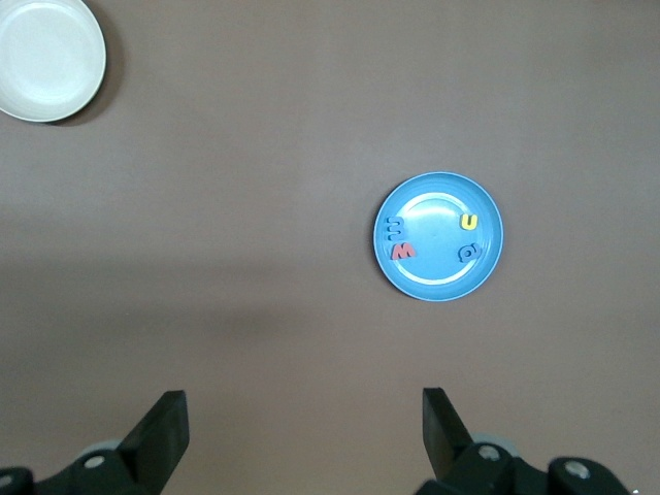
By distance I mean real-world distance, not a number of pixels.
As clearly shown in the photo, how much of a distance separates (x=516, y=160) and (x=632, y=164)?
7.22 inches

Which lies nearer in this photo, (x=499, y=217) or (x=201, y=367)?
(x=499, y=217)

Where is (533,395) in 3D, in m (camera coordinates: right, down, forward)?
(0.330, 0.240, 0.649)

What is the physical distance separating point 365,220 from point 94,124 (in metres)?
0.441

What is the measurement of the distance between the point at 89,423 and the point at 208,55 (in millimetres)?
618

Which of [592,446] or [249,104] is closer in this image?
[249,104]

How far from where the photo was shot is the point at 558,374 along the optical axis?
646 mm

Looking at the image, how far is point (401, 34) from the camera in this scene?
59.6 cm

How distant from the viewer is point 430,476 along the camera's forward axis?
0.661 m

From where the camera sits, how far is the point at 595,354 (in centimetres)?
64.4

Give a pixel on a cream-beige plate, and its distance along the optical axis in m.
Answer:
(46, 58), 0.577 m

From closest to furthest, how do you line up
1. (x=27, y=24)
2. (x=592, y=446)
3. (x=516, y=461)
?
(x=516, y=461)
(x=27, y=24)
(x=592, y=446)

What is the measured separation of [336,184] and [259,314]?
0.781 ft

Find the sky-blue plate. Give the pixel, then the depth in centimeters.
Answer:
[433,276], 62.6 centimeters

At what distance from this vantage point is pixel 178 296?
63.1 cm

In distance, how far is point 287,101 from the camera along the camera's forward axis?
0.604 metres

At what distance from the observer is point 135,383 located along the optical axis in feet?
2.110

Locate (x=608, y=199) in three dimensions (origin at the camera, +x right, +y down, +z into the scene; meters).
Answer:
(0.434, -0.078, 0.620)

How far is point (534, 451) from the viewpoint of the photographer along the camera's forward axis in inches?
25.92
